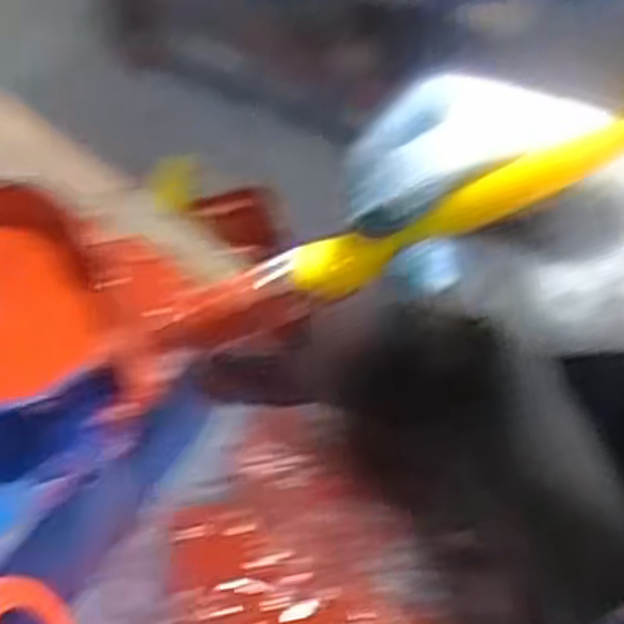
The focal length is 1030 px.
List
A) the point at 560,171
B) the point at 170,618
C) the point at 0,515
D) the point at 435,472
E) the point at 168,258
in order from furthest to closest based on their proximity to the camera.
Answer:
1. the point at 435,472
2. the point at 170,618
3. the point at 168,258
4. the point at 0,515
5. the point at 560,171

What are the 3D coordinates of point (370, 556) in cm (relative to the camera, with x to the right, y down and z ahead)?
(4.6, 19.4, 81.3)

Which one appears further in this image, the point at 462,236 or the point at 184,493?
the point at 184,493

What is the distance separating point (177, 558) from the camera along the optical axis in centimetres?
81.9

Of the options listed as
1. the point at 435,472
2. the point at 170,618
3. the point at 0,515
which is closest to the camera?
the point at 0,515

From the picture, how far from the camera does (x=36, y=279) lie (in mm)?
620

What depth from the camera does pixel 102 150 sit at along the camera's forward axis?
1.115 metres

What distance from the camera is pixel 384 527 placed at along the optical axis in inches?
32.72

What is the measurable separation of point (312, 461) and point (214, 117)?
1.454ft

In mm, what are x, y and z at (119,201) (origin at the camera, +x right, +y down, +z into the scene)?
(-134, -77, 719)

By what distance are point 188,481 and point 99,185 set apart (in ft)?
0.879

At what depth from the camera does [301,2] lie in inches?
40.75

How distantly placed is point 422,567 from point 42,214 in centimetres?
39.7

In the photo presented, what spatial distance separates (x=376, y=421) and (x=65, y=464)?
333mm

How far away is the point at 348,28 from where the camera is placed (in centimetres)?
106.4

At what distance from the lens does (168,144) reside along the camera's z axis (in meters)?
1.137

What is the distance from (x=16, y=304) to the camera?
61.1 centimetres

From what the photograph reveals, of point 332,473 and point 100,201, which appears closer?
point 100,201

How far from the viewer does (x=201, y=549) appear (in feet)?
2.705

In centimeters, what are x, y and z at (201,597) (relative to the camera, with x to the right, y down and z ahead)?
(-8.7, 22.4, 80.0)

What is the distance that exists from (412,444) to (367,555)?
0.382ft

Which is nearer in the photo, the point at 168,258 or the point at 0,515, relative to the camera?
the point at 0,515

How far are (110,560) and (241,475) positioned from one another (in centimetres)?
12.9
